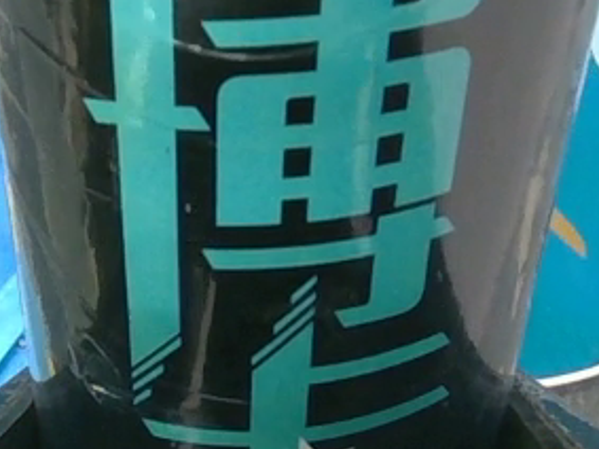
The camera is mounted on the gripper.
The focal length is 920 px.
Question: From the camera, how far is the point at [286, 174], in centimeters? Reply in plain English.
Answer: The z-distance from the camera to the point at [286, 174] is 7.9 cm.

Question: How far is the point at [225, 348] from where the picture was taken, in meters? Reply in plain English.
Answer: The point at [225, 348] lies at roughly 0.088 m from the camera.

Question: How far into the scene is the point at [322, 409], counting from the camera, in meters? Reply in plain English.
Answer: The distance from the camera to the point at [322, 409] is 0.093 m.

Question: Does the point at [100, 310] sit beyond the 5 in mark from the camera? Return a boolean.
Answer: False

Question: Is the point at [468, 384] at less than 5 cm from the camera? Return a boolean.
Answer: False

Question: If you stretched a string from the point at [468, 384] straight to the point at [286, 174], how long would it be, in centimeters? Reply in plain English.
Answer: The segment joining the point at [468, 384] and the point at [286, 174] has a length of 3.8 cm.

